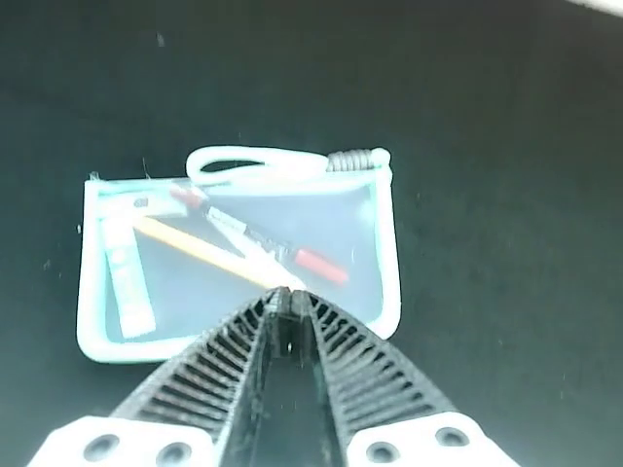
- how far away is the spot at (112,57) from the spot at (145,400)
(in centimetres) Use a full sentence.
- Measured point to point, the spot at (145,400) and the spot at (112,57) are 36.3 cm apart.
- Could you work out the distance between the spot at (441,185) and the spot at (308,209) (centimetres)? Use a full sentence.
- A straight line from the spot at (441,185) to the spot at (308,209) would be 11.1 cm long.
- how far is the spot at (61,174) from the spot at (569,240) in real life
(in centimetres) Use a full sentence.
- A straight line from the spot at (569,240) to the spot at (61,174) would be 39.4 cm long.
